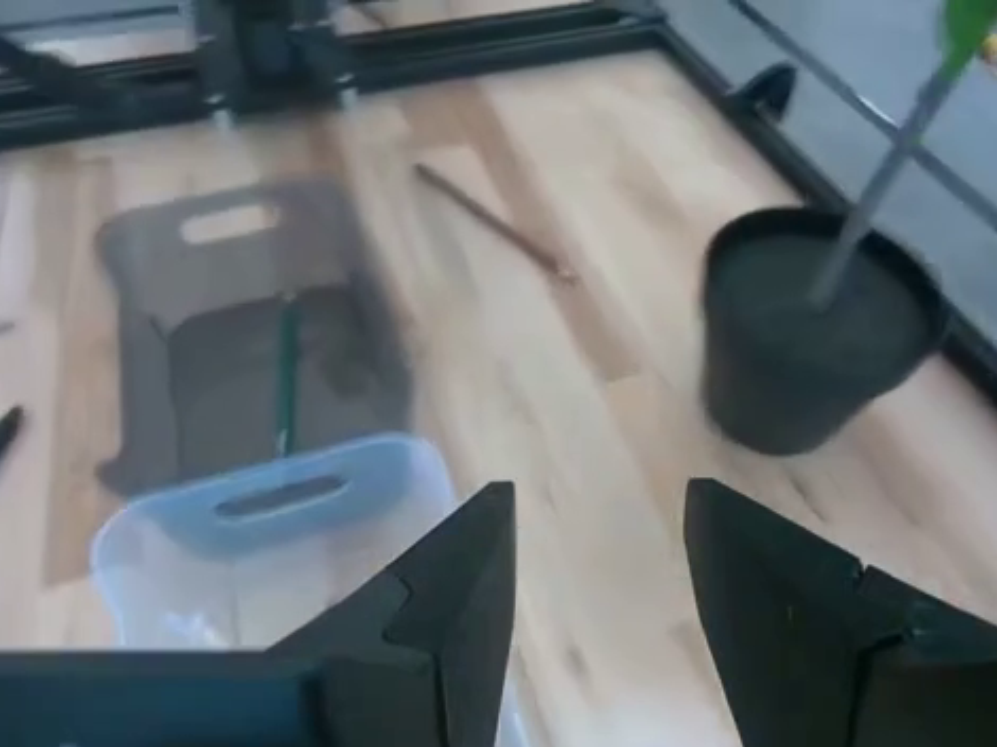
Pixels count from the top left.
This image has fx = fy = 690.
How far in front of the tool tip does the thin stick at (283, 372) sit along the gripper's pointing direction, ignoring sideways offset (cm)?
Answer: 29.9 cm
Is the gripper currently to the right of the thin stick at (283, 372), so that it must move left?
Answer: yes
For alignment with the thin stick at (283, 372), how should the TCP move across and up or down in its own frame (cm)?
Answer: left 16.5 cm, down 8.4 cm
